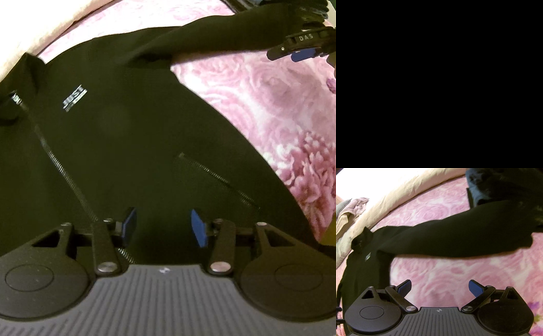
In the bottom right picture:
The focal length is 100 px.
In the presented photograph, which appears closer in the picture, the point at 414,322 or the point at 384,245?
the point at 414,322

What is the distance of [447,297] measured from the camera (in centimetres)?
20.6

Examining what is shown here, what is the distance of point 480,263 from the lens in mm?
210

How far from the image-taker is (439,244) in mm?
223

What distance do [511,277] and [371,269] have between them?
0.442 metres

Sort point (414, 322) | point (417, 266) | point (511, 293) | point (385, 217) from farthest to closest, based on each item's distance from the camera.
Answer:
point (385, 217), point (417, 266), point (511, 293), point (414, 322)

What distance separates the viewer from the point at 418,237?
0.237 metres

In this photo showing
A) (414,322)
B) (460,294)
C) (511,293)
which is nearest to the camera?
(414,322)

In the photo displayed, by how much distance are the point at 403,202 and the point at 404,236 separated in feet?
0.988

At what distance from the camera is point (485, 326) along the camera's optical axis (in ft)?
0.121

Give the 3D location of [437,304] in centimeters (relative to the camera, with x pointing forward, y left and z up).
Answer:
(20.6, 0.1, -11.3)

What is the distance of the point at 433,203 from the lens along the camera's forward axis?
0.351m

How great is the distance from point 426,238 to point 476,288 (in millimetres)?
171

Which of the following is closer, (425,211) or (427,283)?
(427,283)

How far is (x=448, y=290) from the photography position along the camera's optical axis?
21.2 centimetres

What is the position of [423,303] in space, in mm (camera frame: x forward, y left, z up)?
(217, 36, -117)

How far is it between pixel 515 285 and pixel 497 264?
0.069 m

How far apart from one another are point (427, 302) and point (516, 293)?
0.199 metres

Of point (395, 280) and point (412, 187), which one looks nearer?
point (395, 280)

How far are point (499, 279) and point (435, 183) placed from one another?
0.488m

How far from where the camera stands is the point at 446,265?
0.780 feet

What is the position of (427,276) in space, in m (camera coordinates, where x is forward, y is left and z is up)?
(0.244, 0.029, -0.052)

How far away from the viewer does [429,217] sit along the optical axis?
324 millimetres
